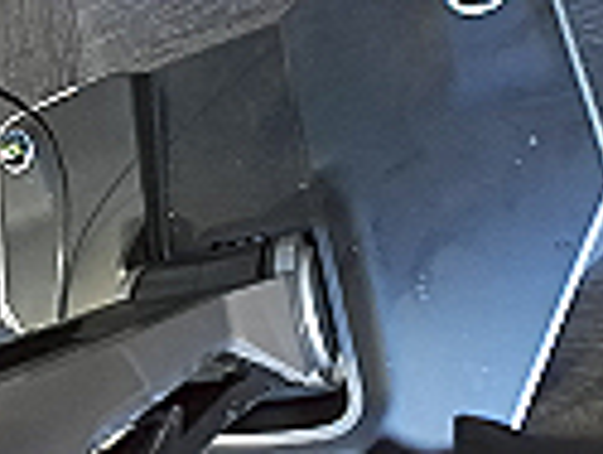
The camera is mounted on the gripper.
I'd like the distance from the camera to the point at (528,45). 38.0 centimeters
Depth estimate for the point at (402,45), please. 40.7 centimeters
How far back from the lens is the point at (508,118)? 37.9 centimeters
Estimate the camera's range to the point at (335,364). 36.3 centimeters
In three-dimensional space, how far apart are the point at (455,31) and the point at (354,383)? 32.3 centimeters
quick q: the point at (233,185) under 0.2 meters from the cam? no
